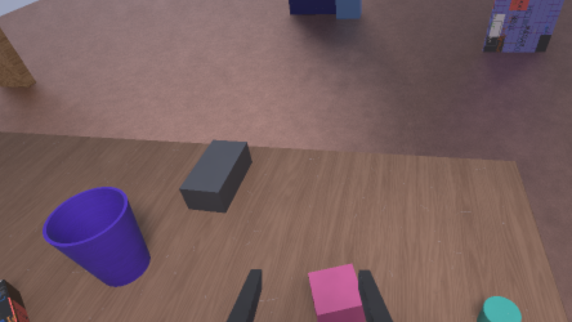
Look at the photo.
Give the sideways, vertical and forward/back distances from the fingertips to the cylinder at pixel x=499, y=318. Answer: 14.8 cm right; 8.5 cm down; 9.4 cm forward
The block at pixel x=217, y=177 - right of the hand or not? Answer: nope
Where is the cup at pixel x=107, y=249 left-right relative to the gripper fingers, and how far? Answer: 18.2 cm left
